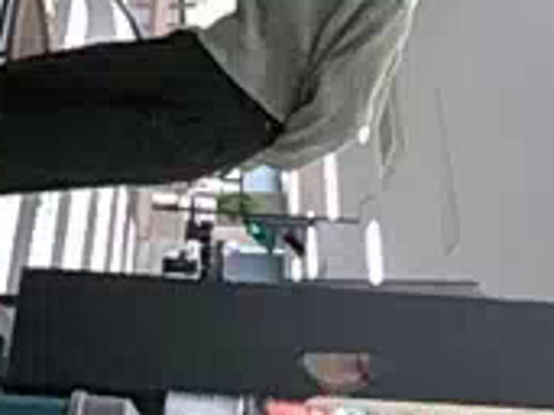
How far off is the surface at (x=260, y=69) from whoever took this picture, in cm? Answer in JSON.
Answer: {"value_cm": 119.7}
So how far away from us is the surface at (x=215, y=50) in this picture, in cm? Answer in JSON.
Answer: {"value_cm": 119.6}
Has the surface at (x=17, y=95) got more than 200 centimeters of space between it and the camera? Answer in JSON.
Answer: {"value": false}
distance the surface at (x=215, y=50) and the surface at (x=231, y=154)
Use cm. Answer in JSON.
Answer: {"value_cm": 18.1}
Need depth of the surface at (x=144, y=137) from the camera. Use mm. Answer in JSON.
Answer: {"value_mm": 1153}
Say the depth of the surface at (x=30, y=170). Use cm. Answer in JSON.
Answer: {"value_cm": 113.3}
